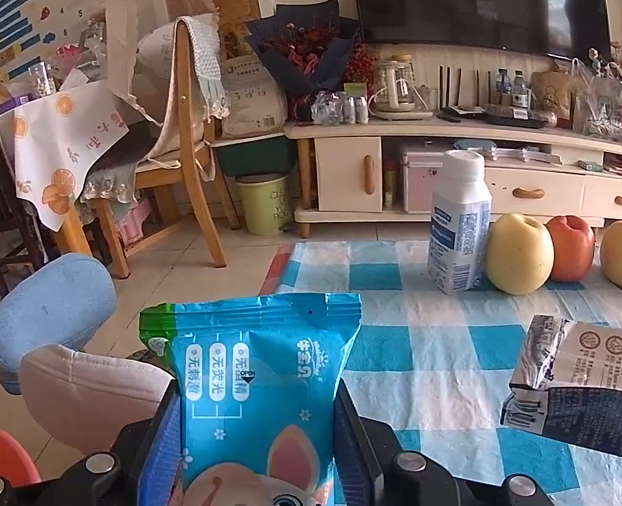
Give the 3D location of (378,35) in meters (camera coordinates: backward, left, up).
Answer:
(-1.346, -0.293, 0.878)

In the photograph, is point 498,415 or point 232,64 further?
point 232,64

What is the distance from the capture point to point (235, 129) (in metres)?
1.452

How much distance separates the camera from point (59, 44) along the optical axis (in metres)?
1.474

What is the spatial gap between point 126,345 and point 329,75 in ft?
3.853

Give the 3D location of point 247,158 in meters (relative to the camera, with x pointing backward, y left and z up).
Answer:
(-1.463, 0.242, 0.376)

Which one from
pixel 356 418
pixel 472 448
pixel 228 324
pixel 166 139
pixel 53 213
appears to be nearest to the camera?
pixel 356 418

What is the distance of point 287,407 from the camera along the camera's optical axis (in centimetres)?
10.4

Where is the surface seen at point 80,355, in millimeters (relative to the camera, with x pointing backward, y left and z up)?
(-280, 200, -87)

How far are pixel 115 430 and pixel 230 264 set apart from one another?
1149 millimetres

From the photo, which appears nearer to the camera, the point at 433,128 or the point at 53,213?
the point at 53,213

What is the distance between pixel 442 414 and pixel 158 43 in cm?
146.8

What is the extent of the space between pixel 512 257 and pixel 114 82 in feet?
3.884

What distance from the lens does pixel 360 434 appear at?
8.7 cm

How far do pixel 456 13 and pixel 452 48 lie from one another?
0.540 ft

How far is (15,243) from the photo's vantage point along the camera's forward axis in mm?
1157

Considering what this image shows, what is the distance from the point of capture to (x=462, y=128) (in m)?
1.262

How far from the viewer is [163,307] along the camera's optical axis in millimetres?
117

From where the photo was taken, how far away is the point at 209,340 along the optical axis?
0.111m

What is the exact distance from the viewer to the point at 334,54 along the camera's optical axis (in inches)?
49.26

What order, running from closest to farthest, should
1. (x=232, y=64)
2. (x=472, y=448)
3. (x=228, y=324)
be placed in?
(x=228, y=324) → (x=472, y=448) → (x=232, y=64)

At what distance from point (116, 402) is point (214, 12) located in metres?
1.608

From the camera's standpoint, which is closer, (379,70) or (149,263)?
(379,70)
